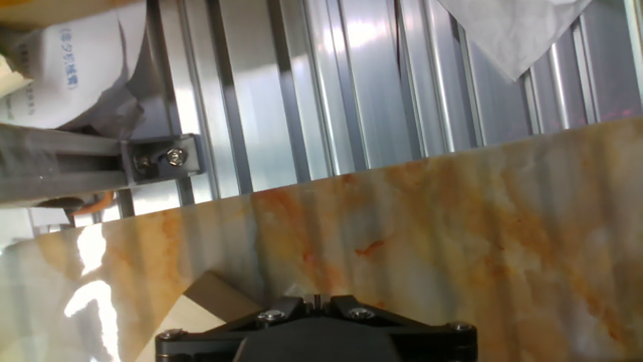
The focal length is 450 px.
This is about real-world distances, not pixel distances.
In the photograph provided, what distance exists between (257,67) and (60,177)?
147 mm

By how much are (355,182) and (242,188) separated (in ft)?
0.250

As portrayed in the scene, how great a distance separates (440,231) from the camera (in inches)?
12.11

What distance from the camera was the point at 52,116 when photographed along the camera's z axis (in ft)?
0.938

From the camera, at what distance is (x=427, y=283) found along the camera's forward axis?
12.11 inches

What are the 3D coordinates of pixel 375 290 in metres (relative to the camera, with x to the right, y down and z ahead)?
(0.034, 0.077, 0.307)

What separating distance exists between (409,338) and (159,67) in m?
0.258

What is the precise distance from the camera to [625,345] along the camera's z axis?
311mm

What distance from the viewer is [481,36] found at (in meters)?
0.307

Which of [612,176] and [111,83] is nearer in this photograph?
[111,83]

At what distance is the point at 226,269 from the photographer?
30.5 cm

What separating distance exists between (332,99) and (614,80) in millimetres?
193

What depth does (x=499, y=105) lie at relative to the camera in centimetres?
30.9

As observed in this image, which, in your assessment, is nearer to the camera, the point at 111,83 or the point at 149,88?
the point at 111,83

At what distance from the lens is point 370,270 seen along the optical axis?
307mm

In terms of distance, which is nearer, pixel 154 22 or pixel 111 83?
pixel 111 83

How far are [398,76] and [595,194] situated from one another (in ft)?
0.510

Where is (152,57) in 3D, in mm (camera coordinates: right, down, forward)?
(-115, -79, 305)

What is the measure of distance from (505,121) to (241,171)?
18.2 centimetres

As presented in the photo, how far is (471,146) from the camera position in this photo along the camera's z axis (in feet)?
1.012

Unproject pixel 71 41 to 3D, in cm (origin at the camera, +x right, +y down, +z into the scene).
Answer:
(-16.4, -8.7, 29.6)
